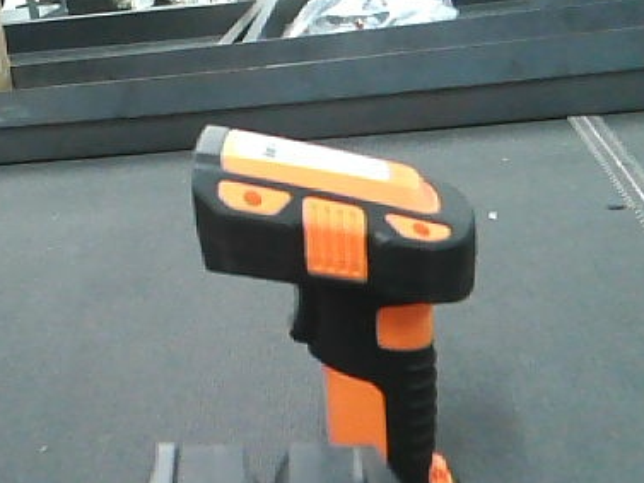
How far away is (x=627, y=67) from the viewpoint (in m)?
0.794

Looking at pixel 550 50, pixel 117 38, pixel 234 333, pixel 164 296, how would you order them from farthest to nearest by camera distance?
1. pixel 117 38
2. pixel 550 50
3. pixel 164 296
4. pixel 234 333

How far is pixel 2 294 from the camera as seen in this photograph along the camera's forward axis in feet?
2.020

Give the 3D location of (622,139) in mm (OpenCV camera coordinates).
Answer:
(259, -88, 755)

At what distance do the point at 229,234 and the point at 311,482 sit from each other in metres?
0.169

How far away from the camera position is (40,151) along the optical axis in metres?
0.875

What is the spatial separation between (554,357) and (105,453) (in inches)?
9.90

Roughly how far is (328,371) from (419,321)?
0.134ft

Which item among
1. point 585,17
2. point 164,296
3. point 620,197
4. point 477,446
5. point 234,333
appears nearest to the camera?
point 477,446

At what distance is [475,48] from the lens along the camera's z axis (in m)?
0.792

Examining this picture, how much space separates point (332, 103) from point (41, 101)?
29.7cm

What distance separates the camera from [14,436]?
456 mm

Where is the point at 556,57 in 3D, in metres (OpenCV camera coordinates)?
(0.212, -0.168, 0.795)

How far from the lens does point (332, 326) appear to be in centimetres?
30.5

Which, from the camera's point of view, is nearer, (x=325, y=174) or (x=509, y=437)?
(x=325, y=174)

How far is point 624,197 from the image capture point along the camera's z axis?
65.2cm

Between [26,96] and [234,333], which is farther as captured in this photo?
[26,96]

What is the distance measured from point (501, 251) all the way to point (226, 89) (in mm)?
359

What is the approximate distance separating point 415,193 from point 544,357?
0.221 meters

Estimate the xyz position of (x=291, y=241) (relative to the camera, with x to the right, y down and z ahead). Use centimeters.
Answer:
(-1.0, 0.0, 27.1)

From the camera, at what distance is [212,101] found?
83.7cm

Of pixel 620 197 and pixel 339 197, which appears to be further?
pixel 620 197

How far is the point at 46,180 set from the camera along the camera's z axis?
82.7 cm
